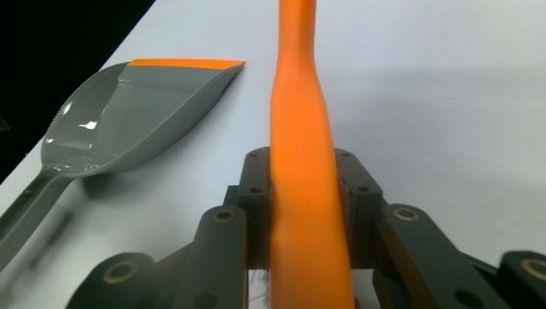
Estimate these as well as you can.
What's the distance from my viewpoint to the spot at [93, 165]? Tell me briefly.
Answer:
It's 242 millimeters away.
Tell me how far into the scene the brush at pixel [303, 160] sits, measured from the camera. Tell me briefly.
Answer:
It's about 83 millimeters away.
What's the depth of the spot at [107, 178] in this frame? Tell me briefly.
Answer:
About 241 millimeters from the camera.
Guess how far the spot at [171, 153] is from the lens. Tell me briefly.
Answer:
I'd say 219 millimeters.
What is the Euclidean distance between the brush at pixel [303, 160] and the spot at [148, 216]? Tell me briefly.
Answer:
They're about 154 millimeters apart.
